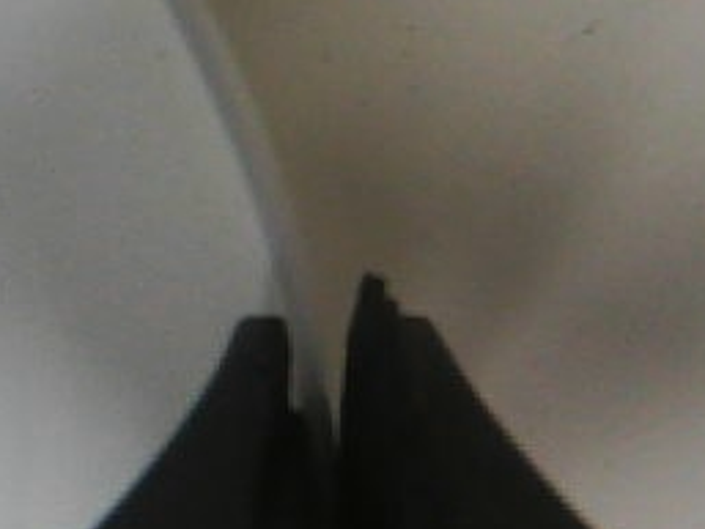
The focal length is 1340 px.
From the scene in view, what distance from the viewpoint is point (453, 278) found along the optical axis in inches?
6.81

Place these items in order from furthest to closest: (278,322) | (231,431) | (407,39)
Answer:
(407,39) > (278,322) > (231,431)

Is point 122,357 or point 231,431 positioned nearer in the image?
point 231,431

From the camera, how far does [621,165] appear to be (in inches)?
6.68

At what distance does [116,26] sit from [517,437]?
74 millimetres

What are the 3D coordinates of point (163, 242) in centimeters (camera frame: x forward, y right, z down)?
(14.9, -2.1, -0.2)

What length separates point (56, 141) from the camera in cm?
15.1

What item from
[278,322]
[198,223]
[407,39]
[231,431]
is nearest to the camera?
[231,431]

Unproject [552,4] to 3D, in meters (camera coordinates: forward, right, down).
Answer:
(0.166, 0.025, -0.033)

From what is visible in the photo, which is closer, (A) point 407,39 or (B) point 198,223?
(B) point 198,223

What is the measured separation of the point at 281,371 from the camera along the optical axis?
113 millimetres

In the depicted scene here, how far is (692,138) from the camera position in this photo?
16.9cm

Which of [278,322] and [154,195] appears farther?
[154,195]

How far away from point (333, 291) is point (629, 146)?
0.138ft

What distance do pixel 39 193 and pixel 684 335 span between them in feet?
0.27

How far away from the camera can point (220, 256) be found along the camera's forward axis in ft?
0.48

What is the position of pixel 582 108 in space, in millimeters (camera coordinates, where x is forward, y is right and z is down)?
(169, 29, -20)

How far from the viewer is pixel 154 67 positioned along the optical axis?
0.15m

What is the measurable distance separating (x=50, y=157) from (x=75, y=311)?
1.8 centimetres

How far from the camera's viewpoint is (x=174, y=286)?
0.15m

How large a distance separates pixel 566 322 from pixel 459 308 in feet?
0.04

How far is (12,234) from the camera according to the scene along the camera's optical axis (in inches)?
6.12
